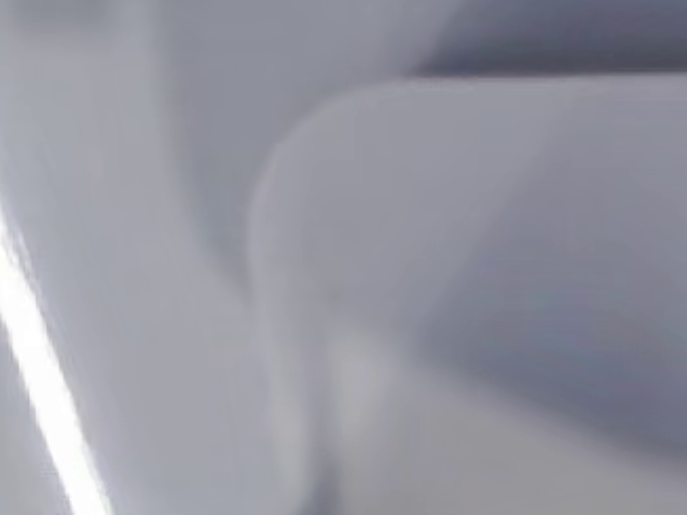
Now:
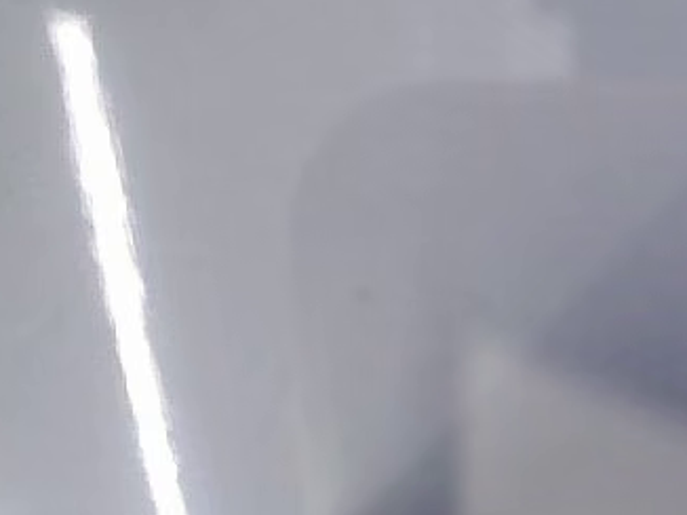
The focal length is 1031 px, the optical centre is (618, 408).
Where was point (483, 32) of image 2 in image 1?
out of view
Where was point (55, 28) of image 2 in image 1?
out of view
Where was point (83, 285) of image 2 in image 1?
out of view
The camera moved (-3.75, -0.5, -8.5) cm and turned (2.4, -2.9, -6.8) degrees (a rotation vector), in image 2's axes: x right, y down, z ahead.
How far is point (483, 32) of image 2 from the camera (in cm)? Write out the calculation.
In image 1: out of view, so can't triangulate
Depth: about 20.1 cm
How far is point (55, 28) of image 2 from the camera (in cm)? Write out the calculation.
In image 1: out of view, so can't triangulate
Depth: about 21.5 cm
